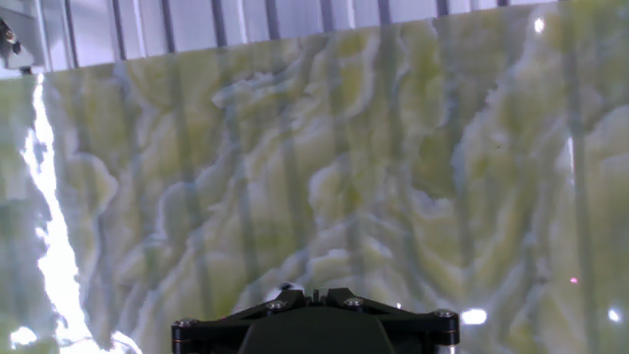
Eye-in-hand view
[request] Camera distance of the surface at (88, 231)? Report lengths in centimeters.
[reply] approximately 35.4cm
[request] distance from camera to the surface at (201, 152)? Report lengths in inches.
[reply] approximately 13.2in
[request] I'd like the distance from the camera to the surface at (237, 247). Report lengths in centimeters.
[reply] approximately 34.0cm
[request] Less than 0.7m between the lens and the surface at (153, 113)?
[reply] yes
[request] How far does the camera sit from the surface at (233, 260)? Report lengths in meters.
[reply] approximately 0.341m
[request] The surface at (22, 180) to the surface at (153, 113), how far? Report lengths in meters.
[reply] approximately 0.125m
